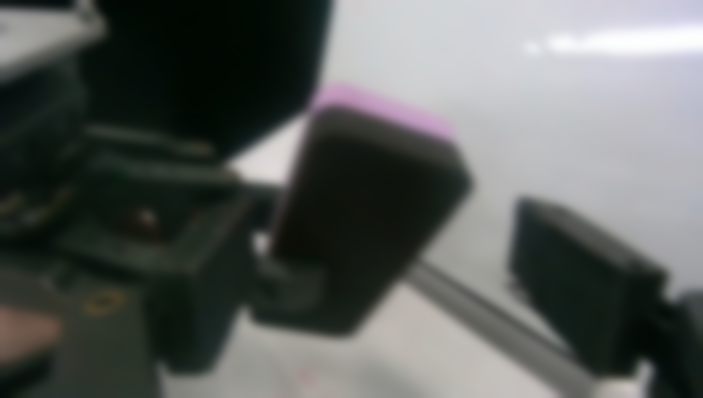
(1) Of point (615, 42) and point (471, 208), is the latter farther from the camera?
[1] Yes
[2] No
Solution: 1
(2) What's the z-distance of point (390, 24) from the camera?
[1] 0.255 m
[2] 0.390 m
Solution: 1
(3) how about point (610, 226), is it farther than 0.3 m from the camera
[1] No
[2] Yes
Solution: 1
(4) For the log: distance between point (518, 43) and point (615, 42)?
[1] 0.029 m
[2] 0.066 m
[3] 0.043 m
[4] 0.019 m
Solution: 3
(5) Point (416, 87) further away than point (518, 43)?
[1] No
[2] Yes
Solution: 2
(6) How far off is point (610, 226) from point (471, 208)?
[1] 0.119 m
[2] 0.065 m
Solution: 2
